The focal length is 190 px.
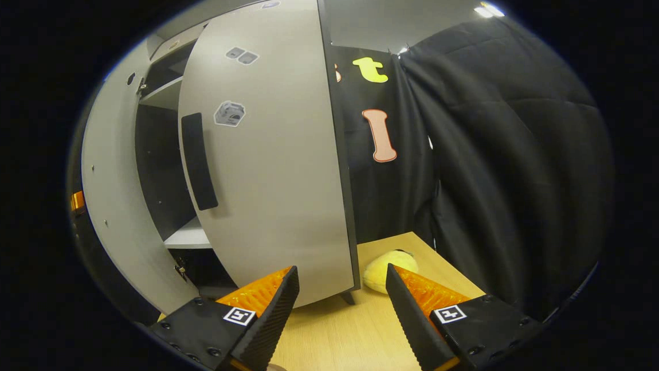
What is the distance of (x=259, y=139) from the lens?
0.254 metres

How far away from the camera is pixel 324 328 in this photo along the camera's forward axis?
1.166 ft

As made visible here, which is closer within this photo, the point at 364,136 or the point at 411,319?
the point at 411,319

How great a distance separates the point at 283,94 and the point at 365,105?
69.0 cm

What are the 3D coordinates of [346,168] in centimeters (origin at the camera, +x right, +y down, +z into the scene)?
(3.1, -3.4, 32.4)

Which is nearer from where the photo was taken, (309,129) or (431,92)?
(309,129)

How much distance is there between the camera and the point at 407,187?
34.36 inches

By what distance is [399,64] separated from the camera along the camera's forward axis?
2.944 ft

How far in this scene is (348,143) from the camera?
2.565 feet

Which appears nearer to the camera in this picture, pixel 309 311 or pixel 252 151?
pixel 252 151

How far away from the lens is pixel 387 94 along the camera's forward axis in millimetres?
861

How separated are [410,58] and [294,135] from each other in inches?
44.19

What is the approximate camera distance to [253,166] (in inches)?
10.19

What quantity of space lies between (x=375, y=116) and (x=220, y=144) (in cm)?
77.0

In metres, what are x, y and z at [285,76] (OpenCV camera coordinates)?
(-0.075, -0.203, 0.245)

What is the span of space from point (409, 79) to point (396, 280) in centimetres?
121.2

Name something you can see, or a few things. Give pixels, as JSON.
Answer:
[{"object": "tabletop", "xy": [346, 336]}, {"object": "pale shelf", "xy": [188, 236]}]

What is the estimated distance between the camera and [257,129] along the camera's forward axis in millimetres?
249
